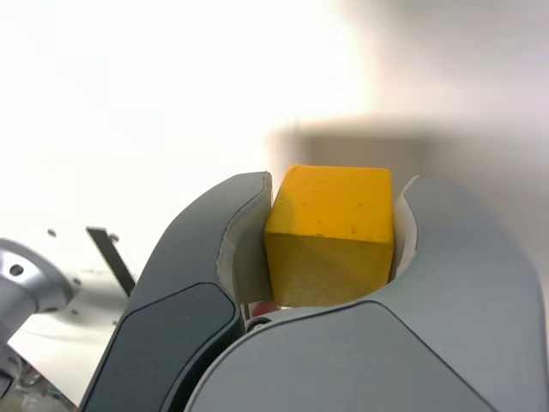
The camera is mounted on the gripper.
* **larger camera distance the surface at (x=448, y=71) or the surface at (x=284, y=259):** surface at (x=448, y=71)
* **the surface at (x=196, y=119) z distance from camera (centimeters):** 18.5
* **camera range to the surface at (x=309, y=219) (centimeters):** 10.4
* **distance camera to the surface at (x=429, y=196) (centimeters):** 8.9
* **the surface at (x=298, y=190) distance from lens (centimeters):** 11.5
